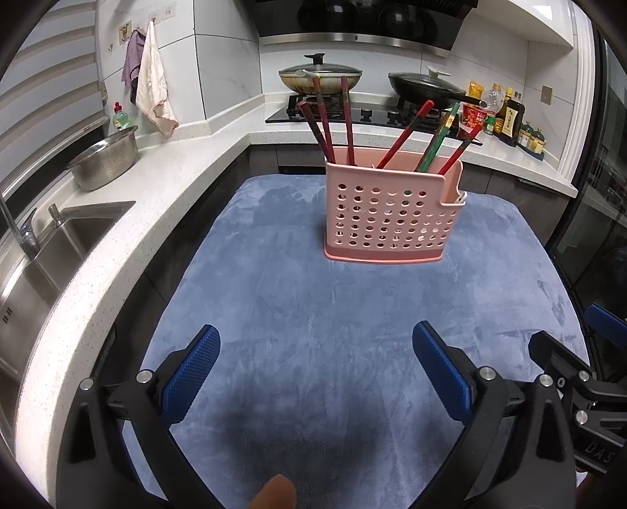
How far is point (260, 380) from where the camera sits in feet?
0.74

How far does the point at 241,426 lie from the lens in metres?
0.19

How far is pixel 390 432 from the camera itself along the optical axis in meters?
0.18

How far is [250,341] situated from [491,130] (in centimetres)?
126.3

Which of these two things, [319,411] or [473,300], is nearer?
[319,411]

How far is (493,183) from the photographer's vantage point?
62.9cm

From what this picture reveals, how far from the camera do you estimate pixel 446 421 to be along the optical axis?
0.18 metres

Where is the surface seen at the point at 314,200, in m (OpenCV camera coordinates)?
(0.000, -0.102, 0.449)

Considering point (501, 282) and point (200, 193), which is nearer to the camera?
point (501, 282)

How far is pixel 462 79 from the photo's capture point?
0.80 metres

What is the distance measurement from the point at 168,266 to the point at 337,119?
2.146ft

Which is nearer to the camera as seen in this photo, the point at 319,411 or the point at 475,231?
the point at 319,411

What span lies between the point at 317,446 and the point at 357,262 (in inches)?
9.55

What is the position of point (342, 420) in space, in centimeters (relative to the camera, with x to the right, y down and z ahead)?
(2.7, 16.3, 19.5)

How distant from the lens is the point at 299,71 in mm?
484

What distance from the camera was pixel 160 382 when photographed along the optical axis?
63mm

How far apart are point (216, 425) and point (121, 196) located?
0.50m

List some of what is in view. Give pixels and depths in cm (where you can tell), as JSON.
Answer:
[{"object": "perforated steel bowl", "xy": [104, 159]}, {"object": "pink perforated utensil holder", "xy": [392, 215], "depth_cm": 27.8}, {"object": "blue plush cloth", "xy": [353, 313], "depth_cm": 28.2}, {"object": "white speckled counter", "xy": [118, 235], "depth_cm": 30.2}, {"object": "steel sink", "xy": [59, 243]}, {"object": "chopsticks", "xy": [323, 118], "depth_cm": 26.3}]
